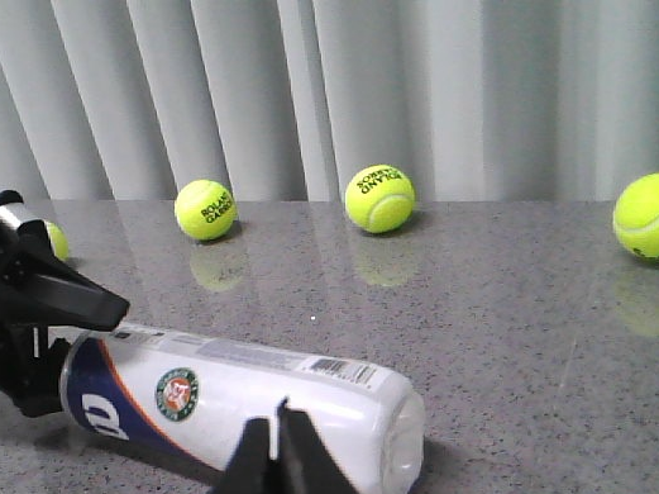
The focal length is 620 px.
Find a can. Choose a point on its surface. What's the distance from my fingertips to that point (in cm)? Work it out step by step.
Where the fingertips would meet: at (282, 460), depth ≈ 11.7 cm
Can: at (347, 411), depth ≈ 28.5 cm
Ahead = object depth - fingertip depth = 28.5 - 11.7 = 16.8 cm
Right of the fingertips ≈ 3.4 cm
Down from the fingertips ≈ 2.4 cm
Total distance = √(ahead² + right² + down²) = √(16.8² + 3.4² + 2.4²) = 17.3 cm
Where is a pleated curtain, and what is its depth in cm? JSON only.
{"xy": [283, 90], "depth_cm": 72.9}
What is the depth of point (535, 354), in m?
0.411
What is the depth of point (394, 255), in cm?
58.6
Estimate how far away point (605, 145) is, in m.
0.599
